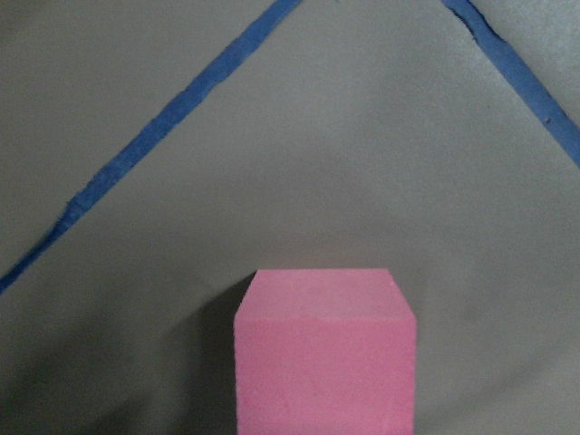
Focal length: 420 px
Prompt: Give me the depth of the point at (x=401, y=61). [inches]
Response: Looks like 7.1 in.

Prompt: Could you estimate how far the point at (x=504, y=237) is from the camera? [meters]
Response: It's 0.190 m away.

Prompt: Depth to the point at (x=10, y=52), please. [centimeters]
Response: 19.1 cm from the camera.

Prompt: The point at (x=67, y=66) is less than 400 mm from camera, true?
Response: yes

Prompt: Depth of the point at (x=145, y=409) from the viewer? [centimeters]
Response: Its depth is about 21.3 cm.

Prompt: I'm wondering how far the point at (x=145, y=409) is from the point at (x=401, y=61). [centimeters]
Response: My estimate is 20.8 cm.

